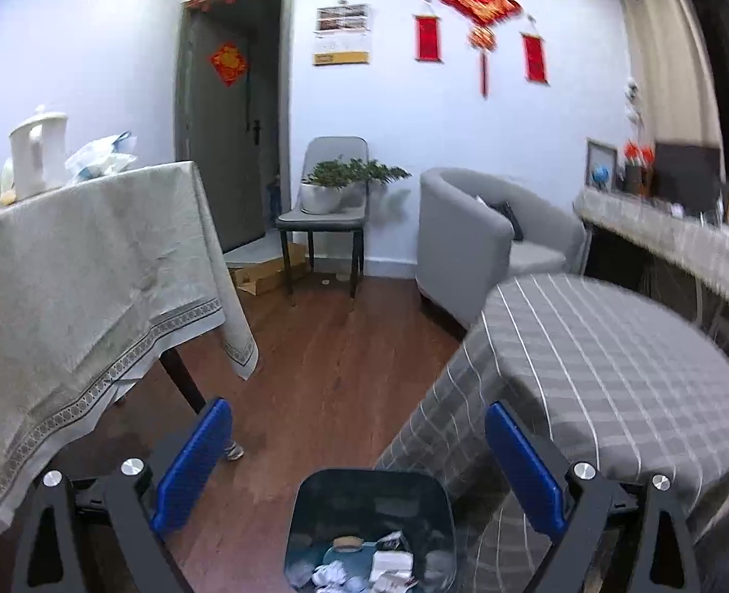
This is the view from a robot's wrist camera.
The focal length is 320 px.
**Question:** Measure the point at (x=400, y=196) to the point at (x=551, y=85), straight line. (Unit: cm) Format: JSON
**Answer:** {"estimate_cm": 119.6}

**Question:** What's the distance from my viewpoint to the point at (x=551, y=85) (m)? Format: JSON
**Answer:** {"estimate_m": 1.335}

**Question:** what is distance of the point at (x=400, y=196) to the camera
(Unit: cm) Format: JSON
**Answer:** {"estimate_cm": 178.1}

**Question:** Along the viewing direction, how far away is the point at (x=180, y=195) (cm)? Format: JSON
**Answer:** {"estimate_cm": 42.8}

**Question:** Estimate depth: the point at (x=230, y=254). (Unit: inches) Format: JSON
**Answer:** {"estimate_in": 94.8}

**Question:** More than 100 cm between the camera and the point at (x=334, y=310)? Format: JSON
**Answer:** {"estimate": true}

